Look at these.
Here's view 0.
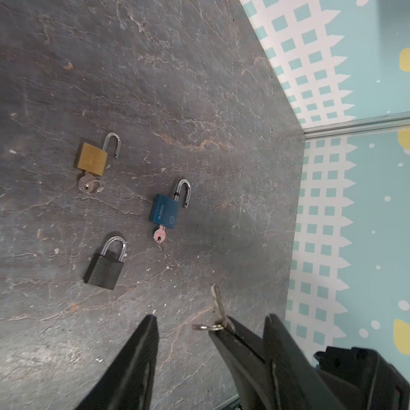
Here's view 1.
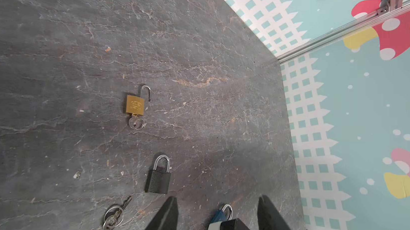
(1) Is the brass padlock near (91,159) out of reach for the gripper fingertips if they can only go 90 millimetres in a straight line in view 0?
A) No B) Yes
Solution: B) Yes
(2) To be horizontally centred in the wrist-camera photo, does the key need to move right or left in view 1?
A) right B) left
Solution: A) right
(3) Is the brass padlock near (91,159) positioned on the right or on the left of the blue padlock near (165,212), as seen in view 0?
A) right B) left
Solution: B) left
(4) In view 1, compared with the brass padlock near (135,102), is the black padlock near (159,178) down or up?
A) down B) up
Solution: A) down
